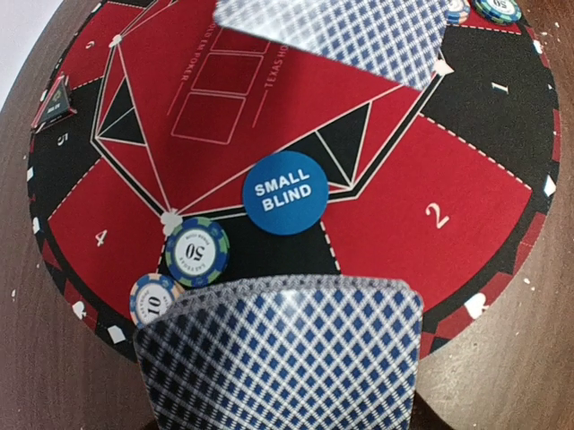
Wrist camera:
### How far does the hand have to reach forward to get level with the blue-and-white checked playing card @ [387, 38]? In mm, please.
23 mm.

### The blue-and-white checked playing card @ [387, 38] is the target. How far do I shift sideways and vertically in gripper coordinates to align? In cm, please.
2.4 cm to the right, then 10.5 cm up.

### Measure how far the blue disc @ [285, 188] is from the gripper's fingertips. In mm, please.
104 mm.

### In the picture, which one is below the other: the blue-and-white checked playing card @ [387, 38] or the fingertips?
The fingertips.

